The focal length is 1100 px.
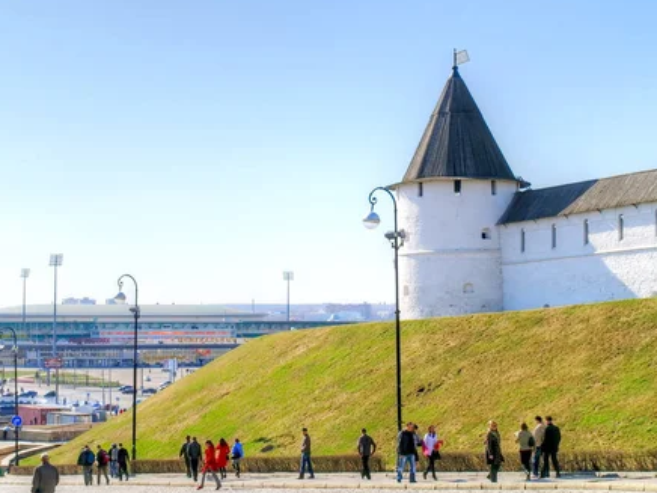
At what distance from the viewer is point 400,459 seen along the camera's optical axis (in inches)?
1046

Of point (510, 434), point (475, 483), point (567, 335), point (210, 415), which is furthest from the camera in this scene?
point (210, 415)

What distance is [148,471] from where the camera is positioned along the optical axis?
3890 cm

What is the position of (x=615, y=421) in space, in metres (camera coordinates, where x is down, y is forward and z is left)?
(5.41, 34.07, -8.87)

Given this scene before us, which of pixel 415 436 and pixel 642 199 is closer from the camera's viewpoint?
pixel 415 436

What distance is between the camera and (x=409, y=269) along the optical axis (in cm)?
5682

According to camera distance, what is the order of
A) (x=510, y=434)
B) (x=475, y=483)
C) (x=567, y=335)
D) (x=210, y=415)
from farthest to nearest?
(x=210, y=415)
(x=567, y=335)
(x=510, y=434)
(x=475, y=483)

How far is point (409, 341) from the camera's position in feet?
165

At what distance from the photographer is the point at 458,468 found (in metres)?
28.6

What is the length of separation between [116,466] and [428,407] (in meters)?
11.7

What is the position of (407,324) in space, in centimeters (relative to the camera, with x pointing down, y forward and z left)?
(377, 5275, -380)

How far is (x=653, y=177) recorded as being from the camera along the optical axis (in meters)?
49.4

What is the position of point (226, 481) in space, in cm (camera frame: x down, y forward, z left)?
(672, 3123, 291)

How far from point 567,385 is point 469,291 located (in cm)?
1742

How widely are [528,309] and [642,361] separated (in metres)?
11.9

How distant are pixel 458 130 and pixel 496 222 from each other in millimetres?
5161

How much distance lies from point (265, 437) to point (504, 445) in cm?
1218

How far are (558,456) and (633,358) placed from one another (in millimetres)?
13512

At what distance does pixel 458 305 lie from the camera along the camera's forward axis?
55479 millimetres

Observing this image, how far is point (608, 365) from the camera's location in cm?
3875

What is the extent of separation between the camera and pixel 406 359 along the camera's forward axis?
4780 cm

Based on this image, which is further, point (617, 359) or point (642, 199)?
point (642, 199)

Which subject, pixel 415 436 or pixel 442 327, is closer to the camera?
pixel 415 436
